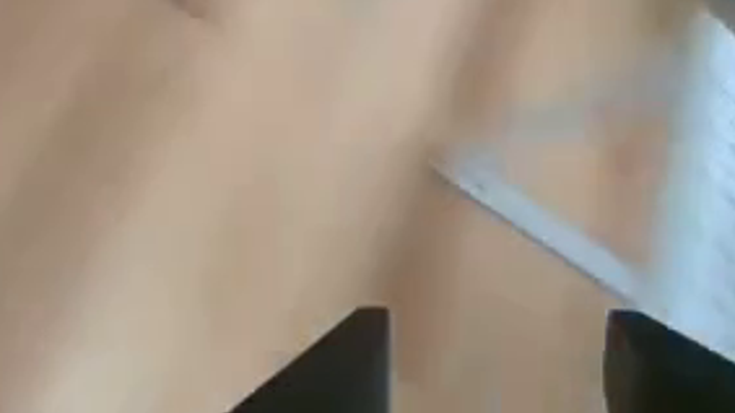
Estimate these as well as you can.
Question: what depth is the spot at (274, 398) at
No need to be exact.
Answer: approximately 8 centimeters

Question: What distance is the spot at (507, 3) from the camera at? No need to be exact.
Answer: approximately 40 centimeters

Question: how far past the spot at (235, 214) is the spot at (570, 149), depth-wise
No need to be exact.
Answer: approximately 10 centimeters

